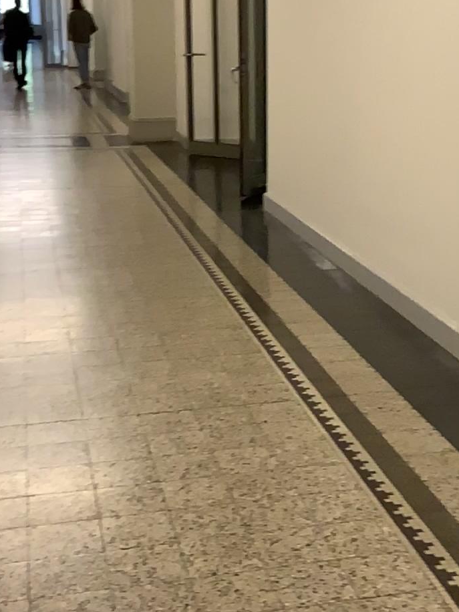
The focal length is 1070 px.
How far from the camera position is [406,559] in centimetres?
289

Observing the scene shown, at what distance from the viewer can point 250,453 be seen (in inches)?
142

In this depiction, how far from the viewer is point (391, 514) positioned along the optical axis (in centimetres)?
315

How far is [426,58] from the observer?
470 cm

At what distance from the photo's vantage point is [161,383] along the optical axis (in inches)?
168

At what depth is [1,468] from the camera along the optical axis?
3508 millimetres

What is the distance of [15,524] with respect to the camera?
314 centimetres

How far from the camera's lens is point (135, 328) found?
4.96 metres
